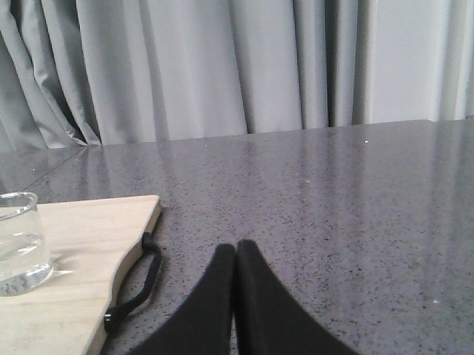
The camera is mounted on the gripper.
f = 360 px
Is the black handle at (x=115, y=313) to your left, gripper-wise? True or false?
Answer:
true
vertical gripper-frame offset to the black handle at (x=115, y=313)? A rough figure will do.
Answer:
About 100mm down.
Say how far the tool tip is from the wooden board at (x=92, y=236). A rough figure will do.
Answer:
About 251mm straight-line.
fingertips to the black handle at (x=115, y=313), forward component along the gripper's axis only? A rough figure will do.
Answer:
Something like 91mm.
